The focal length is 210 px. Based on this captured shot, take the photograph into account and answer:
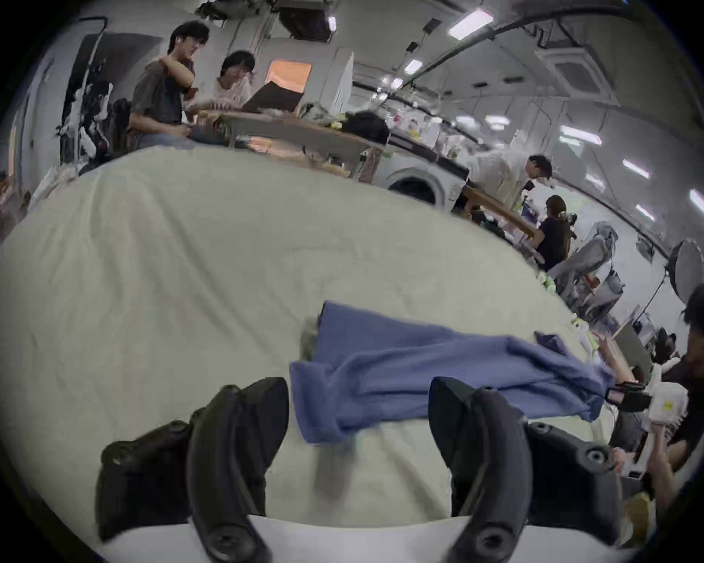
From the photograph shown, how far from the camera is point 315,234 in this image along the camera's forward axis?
349 mm

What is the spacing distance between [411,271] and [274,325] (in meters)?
0.262

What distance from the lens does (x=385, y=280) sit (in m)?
0.318

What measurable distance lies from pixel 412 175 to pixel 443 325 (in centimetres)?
115.1

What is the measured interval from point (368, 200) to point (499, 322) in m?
0.505

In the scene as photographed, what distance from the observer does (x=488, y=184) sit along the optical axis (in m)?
1.350

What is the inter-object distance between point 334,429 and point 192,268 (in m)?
0.216

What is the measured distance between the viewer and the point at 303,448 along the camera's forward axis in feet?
0.395

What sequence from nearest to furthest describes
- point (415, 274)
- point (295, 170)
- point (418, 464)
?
point (418, 464), point (415, 274), point (295, 170)

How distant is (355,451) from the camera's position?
0.130 meters

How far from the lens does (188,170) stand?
1.242ft

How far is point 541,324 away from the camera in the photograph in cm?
45.0

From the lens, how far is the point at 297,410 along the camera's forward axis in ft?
0.458

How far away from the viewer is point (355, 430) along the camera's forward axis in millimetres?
143

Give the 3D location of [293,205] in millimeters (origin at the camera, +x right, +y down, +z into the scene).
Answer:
(-120, -155, 410)

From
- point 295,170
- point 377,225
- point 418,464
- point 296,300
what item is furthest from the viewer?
point 295,170

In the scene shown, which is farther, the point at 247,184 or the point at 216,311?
the point at 247,184

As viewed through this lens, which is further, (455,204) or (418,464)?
(455,204)

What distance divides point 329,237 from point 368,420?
284 millimetres

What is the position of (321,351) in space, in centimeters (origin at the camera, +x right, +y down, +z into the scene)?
(-2.7, 6.3, 18.5)

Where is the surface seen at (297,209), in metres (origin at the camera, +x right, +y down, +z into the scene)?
(-0.108, -0.143, 0.402)

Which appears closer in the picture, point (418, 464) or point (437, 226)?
point (418, 464)

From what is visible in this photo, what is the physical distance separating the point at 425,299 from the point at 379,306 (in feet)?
0.316
